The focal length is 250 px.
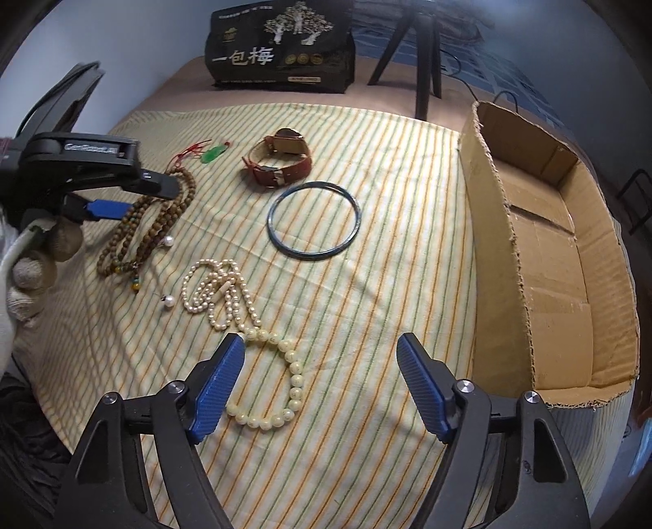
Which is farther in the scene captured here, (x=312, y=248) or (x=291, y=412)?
(x=312, y=248)

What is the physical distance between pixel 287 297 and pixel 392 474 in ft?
0.439

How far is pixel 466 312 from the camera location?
0.491 ft

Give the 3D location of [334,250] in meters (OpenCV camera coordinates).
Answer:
(0.009, -0.013, 0.171)

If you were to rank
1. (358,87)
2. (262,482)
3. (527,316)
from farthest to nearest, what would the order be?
(358,87), (262,482), (527,316)

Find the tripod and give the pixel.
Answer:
(419, 49)

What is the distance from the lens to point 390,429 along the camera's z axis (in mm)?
122

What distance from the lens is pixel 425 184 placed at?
7.81 inches

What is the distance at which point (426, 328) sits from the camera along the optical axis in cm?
14.7

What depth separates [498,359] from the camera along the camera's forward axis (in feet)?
0.332

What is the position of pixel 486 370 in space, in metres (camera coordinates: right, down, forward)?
(0.095, 0.058, 0.112)

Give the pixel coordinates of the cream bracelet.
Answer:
(281, 386)

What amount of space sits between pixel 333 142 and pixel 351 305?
0.164 meters

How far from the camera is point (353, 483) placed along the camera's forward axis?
108 millimetres

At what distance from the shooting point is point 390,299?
0.156 metres

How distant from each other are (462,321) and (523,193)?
0.546 ft

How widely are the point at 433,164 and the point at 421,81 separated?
0.130 meters

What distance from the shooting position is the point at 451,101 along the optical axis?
290 millimetres

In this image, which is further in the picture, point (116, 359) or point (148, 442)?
point (116, 359)
